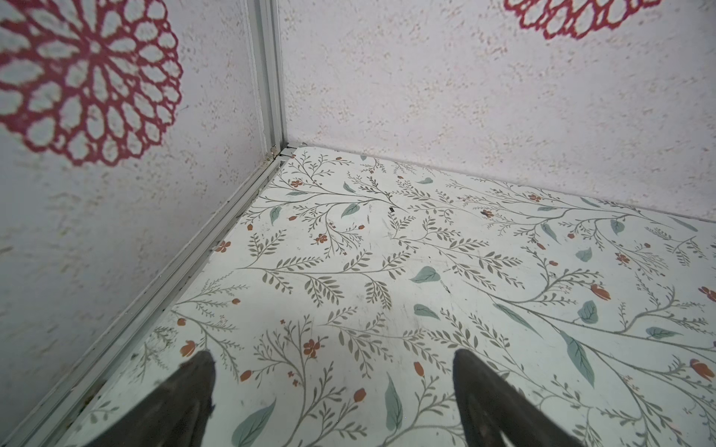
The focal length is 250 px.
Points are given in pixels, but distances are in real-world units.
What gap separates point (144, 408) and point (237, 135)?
379 mm

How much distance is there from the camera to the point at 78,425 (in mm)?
160

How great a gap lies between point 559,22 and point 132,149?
1.621 ft

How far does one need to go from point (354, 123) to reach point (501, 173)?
10.24 inches

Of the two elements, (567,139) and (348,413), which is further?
(567,139)

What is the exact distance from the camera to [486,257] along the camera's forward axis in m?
0.277

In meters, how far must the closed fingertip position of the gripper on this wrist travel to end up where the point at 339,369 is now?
0.114

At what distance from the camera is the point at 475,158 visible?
418 mm

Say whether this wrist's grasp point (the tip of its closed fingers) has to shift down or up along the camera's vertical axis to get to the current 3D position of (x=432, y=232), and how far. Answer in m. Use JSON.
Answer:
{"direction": "up", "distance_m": 0.037}

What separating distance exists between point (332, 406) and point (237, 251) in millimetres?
166

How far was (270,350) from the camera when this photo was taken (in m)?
0.201

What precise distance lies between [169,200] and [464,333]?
0.334 metres

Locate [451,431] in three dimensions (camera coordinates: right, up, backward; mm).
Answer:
(77, -133, -169)

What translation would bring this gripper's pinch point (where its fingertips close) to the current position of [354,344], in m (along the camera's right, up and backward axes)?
(0.015, -0.044, -0.113)

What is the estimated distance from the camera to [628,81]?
0.316m

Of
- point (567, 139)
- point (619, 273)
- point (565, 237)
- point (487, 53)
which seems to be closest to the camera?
point (619, 273)

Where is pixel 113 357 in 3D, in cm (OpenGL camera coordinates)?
(-21.4, -12.3, -24.1)

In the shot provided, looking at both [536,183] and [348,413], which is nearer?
[348,413]

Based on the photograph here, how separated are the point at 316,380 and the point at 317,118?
38.8cm

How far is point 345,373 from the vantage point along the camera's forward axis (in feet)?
0.628

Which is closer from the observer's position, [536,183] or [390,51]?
[390,51]

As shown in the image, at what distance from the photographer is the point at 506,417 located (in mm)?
66

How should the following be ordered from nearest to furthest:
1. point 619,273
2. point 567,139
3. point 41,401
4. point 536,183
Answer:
point 41,401 < point 619,273 < point 567,139 < point 536,183

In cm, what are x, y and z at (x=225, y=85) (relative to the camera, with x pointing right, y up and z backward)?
(-15.2, 17.2, -34.3)

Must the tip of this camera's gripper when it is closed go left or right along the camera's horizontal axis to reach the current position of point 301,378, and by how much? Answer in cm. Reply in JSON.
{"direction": "left", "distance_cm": 2.6}

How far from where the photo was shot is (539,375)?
196 millimetres

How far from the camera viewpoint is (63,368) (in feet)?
0.717
